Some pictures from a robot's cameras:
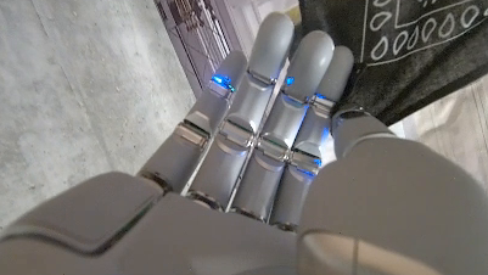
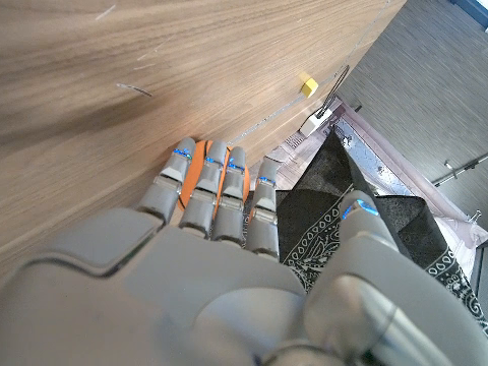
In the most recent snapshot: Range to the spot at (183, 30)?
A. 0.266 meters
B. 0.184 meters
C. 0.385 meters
B.
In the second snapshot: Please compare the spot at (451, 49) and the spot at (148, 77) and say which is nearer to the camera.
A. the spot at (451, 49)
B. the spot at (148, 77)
B.
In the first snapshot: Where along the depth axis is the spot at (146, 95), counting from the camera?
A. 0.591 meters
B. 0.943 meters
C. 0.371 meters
A.
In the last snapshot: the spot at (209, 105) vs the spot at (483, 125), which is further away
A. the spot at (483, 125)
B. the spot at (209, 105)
A.
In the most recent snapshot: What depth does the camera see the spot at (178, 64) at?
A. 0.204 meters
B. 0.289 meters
A.
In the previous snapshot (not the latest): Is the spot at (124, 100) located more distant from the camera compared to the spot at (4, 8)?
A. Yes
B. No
A.
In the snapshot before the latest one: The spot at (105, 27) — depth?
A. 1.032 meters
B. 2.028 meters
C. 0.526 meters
C.
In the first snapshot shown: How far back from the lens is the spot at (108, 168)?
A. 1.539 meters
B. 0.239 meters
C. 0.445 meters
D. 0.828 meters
C.
